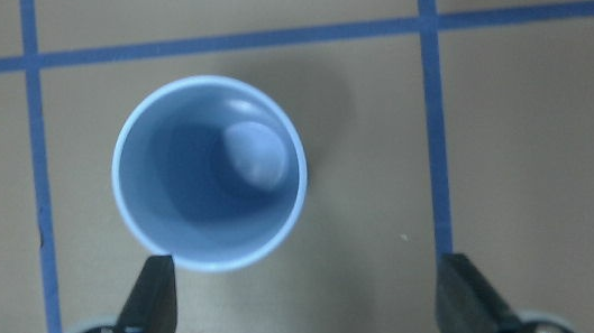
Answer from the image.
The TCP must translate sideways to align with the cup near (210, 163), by 4.9 cm left.
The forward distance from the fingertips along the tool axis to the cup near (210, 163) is 15.2 cm.
